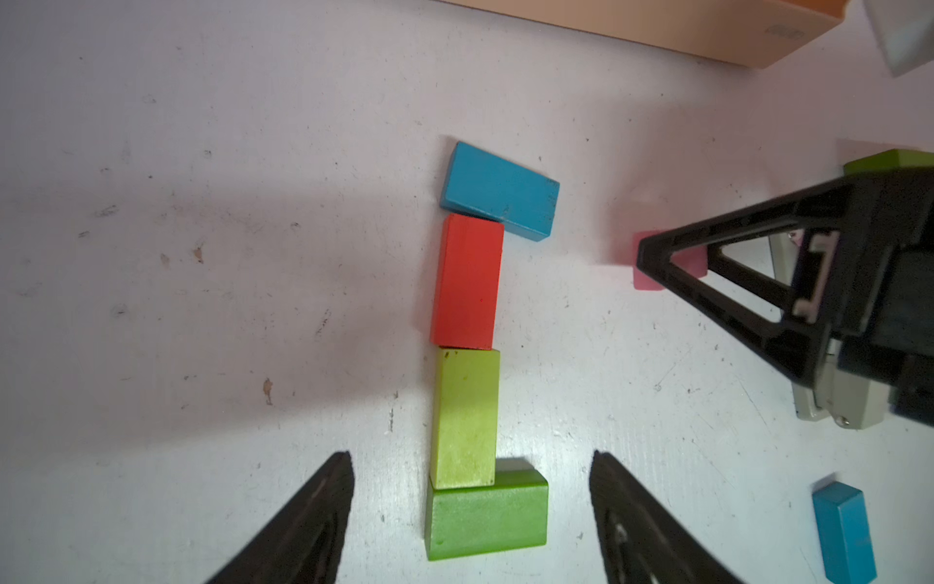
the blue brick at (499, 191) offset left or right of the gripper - 15 mm to the right
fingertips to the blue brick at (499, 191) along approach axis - 104 mm
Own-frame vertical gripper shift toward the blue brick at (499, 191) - up
